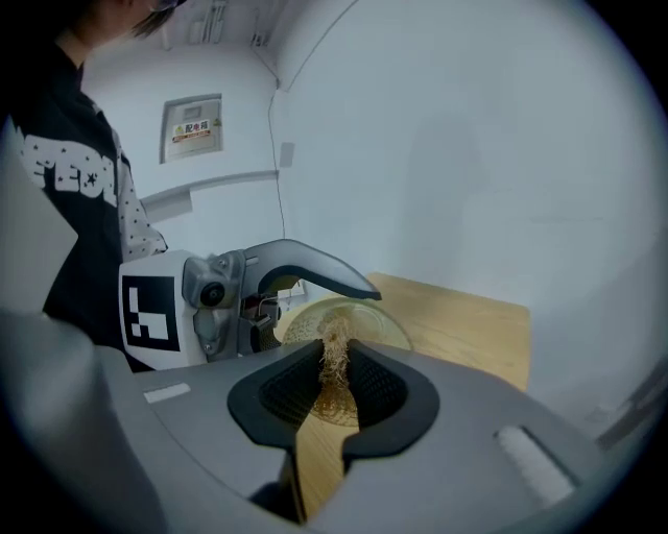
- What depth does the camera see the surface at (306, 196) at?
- 103.6 centimeters
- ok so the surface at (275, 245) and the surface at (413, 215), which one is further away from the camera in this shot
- the surface at (413, 215)
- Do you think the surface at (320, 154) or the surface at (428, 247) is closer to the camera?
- the surface at (428, 247)
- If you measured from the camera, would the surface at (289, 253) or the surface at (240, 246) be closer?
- the surface at (289, 253)
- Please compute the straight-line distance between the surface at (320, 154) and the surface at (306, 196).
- 31.7 centimeters
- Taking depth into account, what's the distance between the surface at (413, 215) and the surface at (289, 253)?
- 50.3 centimeters
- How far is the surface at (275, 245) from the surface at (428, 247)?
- 51.2 centimeters
